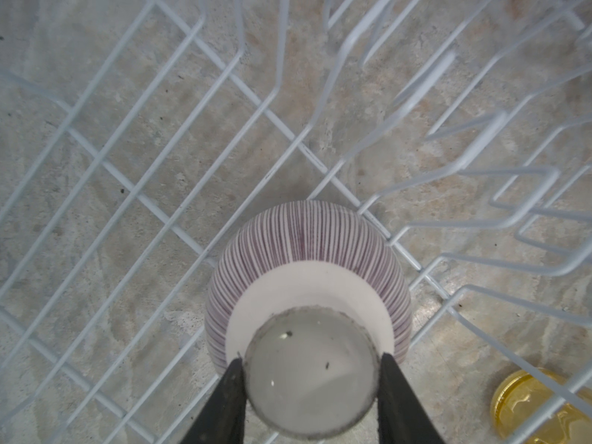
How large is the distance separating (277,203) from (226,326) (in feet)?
0.268

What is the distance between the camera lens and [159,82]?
0.534ft

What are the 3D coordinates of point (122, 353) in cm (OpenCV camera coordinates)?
(-11.9, 8.5, 17.5)

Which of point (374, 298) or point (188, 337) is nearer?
point (374, 298)

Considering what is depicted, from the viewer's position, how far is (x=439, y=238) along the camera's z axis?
0.547ft

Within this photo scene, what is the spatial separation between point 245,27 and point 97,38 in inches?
3.62

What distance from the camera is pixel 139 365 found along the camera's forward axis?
0.592 feet

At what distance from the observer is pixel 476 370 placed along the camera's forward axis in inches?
6.84

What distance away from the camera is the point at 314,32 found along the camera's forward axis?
158 mm

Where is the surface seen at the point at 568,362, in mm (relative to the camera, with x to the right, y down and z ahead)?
(198, 95, 171)

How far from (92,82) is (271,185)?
0.125 meters

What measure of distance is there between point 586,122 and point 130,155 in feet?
0.975

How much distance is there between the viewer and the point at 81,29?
16.3 cm

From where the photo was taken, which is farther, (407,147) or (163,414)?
(163,414)

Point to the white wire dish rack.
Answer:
(138, 197)

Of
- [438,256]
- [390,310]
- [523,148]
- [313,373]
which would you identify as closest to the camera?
[313,373]

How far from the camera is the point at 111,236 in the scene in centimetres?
17.3

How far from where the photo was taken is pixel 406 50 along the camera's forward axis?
0.517ft

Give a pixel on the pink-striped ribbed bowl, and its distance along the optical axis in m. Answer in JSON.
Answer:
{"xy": [308, 251], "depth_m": 0.107}
